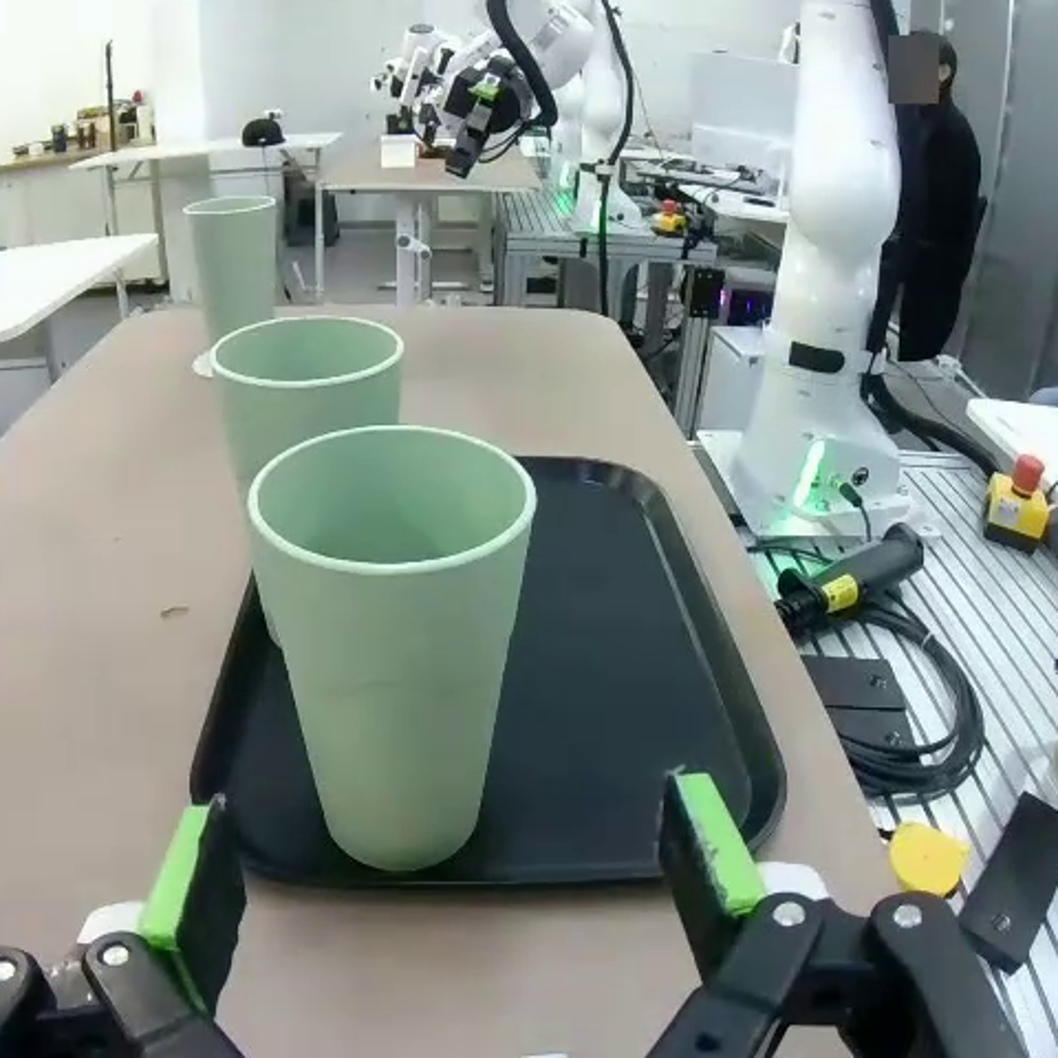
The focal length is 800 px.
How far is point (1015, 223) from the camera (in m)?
3.034
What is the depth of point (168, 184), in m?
3.553
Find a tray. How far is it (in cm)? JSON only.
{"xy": [629, 688], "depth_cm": 39.4}
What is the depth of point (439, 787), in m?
0.275
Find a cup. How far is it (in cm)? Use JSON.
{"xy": [389, 538], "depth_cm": 30.1}
